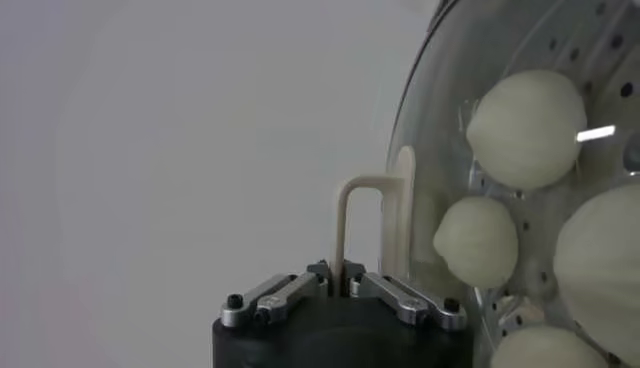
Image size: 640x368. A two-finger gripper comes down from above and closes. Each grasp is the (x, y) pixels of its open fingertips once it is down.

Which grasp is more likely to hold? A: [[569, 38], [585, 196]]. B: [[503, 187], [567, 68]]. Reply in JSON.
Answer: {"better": "B", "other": "slips"}

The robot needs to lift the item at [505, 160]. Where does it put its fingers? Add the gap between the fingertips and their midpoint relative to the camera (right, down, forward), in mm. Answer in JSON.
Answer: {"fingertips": [[524, 62], [536, 199]], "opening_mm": 87, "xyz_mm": [131, -37, 204]}

